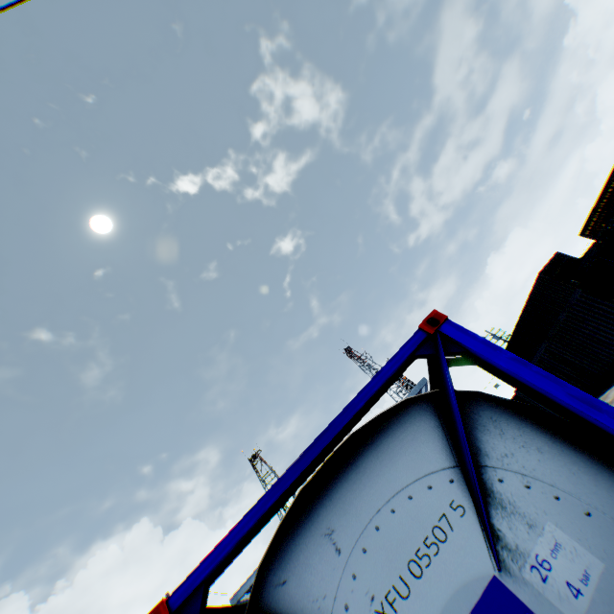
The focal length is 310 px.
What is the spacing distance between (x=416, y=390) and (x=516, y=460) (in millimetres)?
1307

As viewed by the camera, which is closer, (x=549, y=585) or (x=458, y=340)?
(x=549, y=585)

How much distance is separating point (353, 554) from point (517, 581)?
845 millimetres

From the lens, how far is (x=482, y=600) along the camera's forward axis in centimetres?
154

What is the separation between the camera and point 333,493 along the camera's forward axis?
84.6 inches

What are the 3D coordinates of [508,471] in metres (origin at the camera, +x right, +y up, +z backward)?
(1.25, -1.02, -1.90)

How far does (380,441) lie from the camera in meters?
2.28

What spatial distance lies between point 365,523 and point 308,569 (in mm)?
448

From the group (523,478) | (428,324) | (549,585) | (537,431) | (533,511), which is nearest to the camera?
(549,585)

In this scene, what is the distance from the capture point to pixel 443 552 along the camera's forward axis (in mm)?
1696

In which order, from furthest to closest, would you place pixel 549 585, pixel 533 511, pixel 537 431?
1. pixel 537 431
2. pixel 533 511
3. pixel 549 585

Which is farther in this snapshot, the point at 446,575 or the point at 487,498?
the point at 487,498

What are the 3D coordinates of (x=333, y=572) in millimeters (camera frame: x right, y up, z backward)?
(158, -1591, -1842)

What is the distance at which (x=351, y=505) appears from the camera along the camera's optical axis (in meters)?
2.04

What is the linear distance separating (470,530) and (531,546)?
0.28 meters

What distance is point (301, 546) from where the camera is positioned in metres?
2.01

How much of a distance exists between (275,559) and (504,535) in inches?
55.3

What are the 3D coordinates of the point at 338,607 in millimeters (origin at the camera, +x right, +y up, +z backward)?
(176, -1694, -1729)

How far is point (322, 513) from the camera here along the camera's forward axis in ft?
6.84

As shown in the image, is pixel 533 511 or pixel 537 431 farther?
pixel 537 431

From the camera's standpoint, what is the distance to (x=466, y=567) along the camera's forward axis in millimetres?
1625

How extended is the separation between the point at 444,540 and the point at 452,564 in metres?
0.10

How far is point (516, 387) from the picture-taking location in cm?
222
